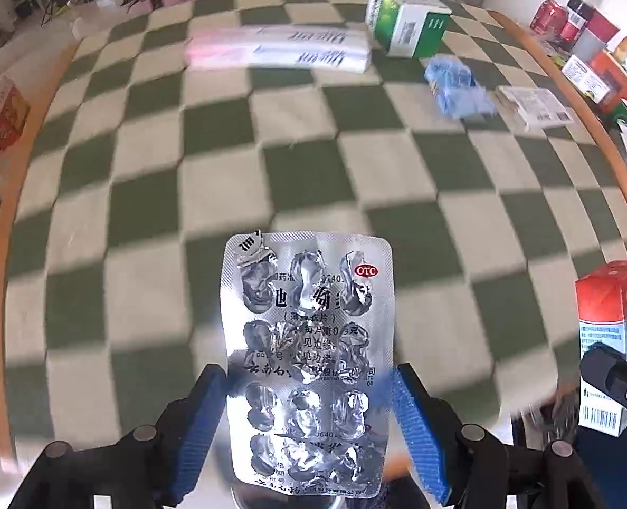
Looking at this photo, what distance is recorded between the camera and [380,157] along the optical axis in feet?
0.978

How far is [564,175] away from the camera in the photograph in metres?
0.325

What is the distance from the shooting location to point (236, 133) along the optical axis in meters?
0.300

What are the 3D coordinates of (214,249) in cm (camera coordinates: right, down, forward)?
(-8.0, -0.5, 25.4)

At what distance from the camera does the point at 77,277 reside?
0.237 m

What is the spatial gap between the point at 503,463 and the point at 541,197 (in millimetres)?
350

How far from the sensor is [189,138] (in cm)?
29.7

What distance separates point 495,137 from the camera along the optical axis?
0.330 metres

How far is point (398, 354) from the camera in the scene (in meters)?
0.231

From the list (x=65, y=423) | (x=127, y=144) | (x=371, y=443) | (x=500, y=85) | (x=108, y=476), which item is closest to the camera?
(x=108, y=476)

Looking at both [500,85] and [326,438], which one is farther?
[500,85]

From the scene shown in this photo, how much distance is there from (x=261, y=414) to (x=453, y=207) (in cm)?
25.2

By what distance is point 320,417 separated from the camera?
11.4 cm

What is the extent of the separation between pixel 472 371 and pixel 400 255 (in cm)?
11.5

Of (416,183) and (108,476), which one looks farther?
(416,183)

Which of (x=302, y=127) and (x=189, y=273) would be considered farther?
(x=302, y=127)

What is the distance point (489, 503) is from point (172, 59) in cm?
49.6

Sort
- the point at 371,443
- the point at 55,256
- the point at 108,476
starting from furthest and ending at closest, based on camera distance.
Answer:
the point at 55,256, the point at 371,443, the point at 108,476

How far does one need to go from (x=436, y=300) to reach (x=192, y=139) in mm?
274

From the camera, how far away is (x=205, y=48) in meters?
0.328

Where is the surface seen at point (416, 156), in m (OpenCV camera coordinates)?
(0.102, -0.099, 0.302)

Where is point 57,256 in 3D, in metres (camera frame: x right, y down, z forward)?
(-0.249, -0.005, 0.243)

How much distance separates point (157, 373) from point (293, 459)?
0.151 m
